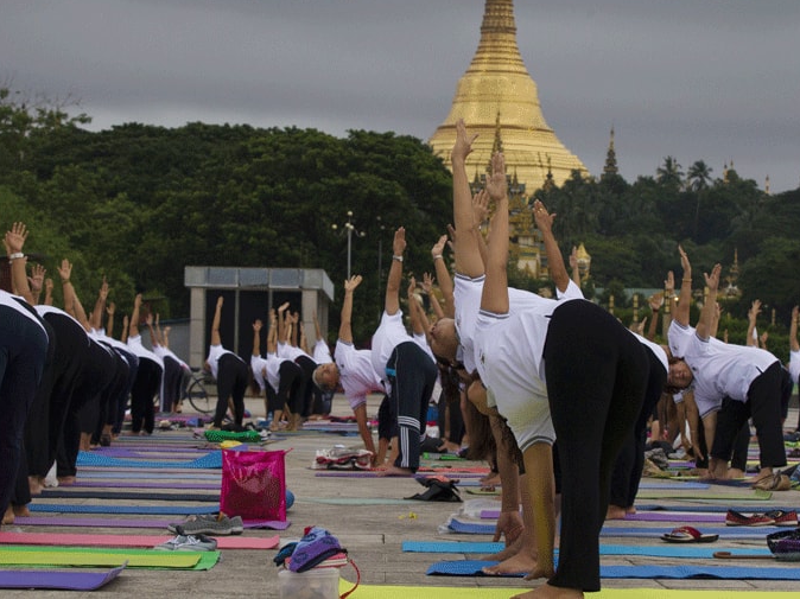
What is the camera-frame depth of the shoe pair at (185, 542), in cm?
980.5
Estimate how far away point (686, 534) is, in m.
10.648
